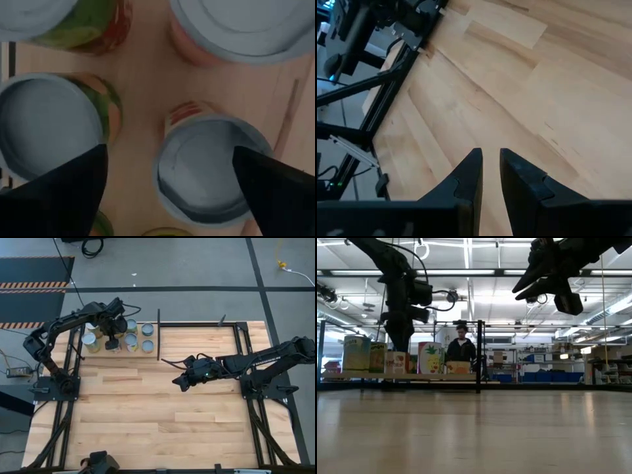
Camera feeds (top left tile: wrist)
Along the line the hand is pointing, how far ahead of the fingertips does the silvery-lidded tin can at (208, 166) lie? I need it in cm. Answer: 0.6 cm
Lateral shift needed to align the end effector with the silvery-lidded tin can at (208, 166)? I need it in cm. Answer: 1.9 cm to the right
